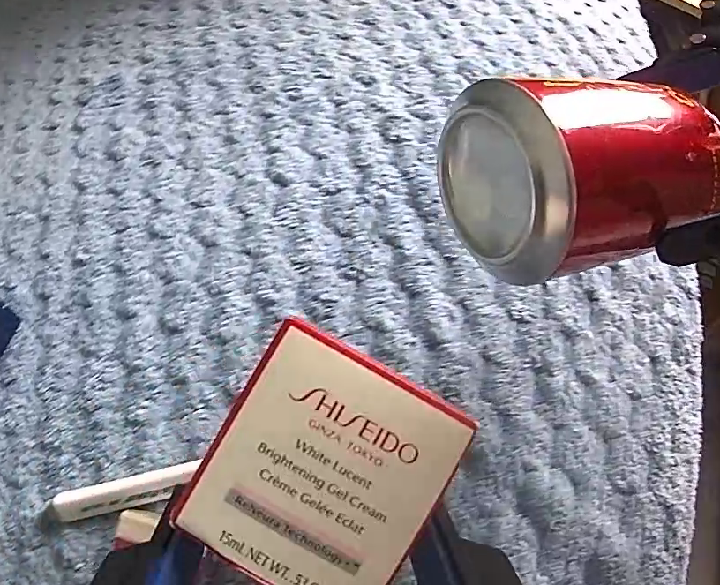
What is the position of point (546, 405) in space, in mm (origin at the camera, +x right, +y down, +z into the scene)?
(87, 50, 238)

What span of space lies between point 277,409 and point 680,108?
170mm

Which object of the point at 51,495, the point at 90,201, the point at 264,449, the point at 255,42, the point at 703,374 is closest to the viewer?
the point at 264,449

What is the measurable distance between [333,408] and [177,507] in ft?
0.105

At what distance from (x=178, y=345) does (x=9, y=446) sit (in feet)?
0.327

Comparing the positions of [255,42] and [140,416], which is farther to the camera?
[255,42]

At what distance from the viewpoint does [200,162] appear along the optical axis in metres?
0.298

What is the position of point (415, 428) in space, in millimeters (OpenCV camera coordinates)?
(10, 23, 91)

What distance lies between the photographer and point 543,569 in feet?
0.664

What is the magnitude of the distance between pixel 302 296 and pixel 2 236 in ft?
0.616

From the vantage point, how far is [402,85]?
333mm

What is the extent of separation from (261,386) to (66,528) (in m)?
0.176

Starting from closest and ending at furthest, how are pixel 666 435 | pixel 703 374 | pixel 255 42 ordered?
1. pixel 666 435
2. pixel 255 42
3. pixel 703 374

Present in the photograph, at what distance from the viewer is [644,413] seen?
23.7cm

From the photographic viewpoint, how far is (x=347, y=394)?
0.091 metres

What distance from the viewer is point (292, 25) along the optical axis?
36.7cm

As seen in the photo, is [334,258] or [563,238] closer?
[563,238]

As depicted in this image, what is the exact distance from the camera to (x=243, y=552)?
0.270 feet

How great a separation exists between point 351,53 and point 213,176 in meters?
0.136

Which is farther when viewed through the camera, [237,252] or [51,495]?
[237,252]

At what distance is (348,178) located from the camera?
29.3 centimetres

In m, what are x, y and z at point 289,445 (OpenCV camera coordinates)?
(-0.012, 0.025, 0.088)

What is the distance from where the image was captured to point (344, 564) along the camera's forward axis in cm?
8.3
